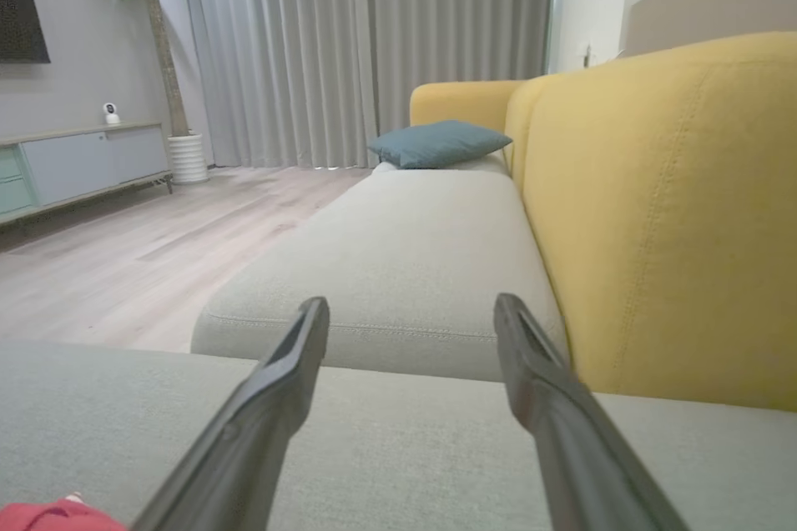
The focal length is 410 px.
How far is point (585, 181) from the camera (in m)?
0.575
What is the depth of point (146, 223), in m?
2.263
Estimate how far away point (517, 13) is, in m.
3.090
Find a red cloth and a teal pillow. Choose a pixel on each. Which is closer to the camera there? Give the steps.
Red cloth: pixel (32, 523), depth ≈ 19.0 cm
Teal pillow: pixel (443, 143), depth ≈ 159.3 cm
Compare the depths: 19.0 < 159.3
Closer to the camera: red cloth
